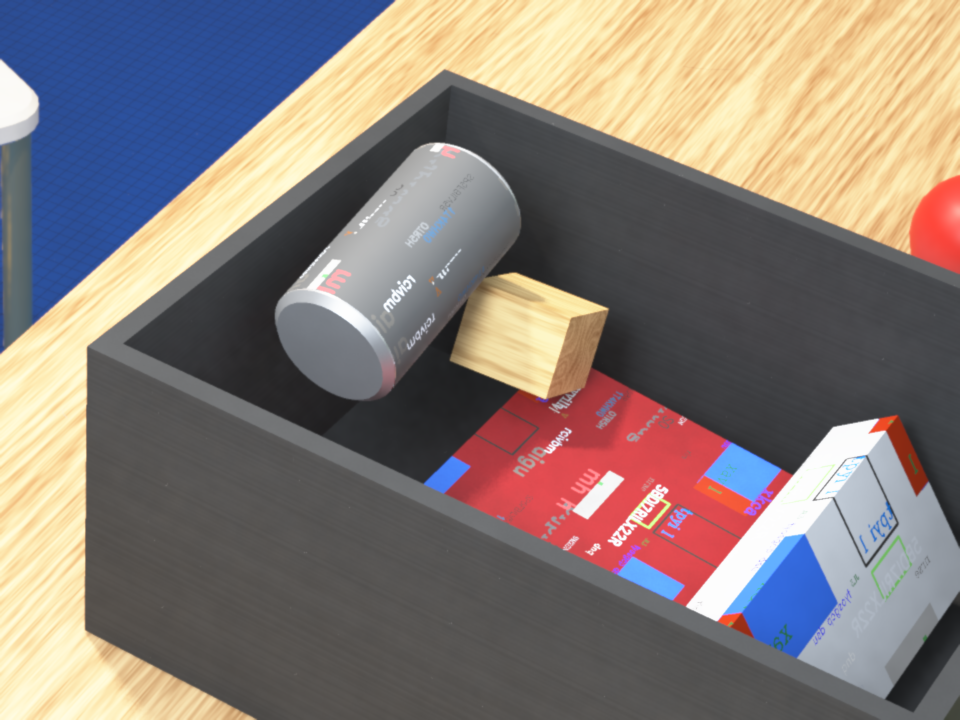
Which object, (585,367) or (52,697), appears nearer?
(52,697)

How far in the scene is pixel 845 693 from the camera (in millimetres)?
1004

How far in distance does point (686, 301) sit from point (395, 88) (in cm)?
39.1

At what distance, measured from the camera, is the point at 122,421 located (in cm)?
114.2

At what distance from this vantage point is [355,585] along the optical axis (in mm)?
1115

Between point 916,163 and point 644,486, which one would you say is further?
point 916,163

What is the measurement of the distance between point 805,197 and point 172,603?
1.878 feet

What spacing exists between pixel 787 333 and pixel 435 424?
20.0cm

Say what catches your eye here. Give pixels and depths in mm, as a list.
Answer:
- can [398, 272]: 1187 mm

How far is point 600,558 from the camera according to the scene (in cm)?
120.7

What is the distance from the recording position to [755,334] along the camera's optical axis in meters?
1.309

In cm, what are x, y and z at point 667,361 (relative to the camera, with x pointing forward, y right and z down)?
(134.7, 9.7, 0.1)

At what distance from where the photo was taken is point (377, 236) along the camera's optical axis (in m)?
1.197

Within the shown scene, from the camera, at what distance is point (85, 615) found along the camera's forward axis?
48.27 inches

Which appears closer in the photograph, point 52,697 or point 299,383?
point 52,697

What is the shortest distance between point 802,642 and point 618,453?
14.8 centimetres

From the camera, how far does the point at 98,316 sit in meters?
1.430

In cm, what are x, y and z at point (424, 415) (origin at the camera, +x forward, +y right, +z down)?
(138.2, -3.0, 3.0)
